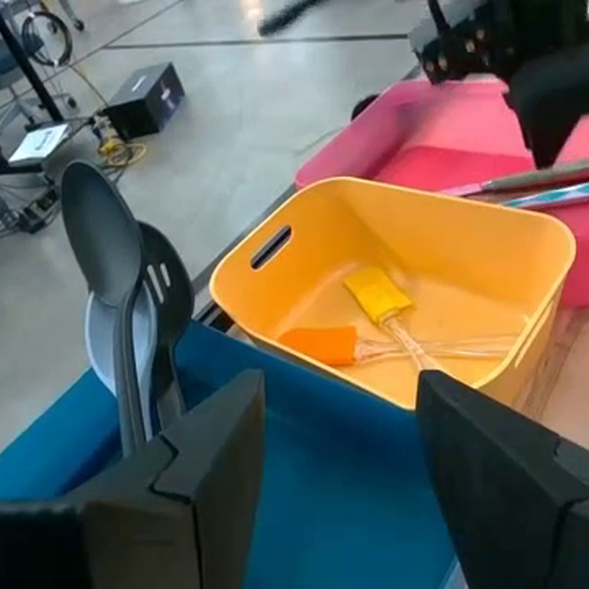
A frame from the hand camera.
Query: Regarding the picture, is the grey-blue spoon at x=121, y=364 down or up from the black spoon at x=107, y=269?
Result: Down.
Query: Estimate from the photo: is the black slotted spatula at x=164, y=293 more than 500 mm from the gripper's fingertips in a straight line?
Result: Nope.
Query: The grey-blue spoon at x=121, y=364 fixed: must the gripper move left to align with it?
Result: Yep.
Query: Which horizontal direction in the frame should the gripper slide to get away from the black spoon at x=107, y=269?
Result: Right.
